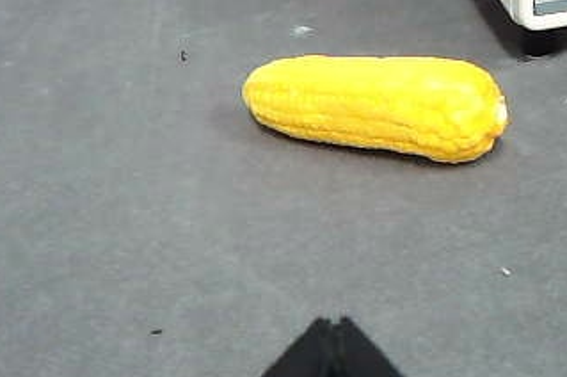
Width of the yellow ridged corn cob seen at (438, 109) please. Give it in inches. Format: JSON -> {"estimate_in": 1.6}
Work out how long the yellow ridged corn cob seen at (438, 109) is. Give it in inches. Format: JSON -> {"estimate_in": 5.1}
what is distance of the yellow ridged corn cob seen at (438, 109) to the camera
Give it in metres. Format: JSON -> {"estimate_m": 0.342}
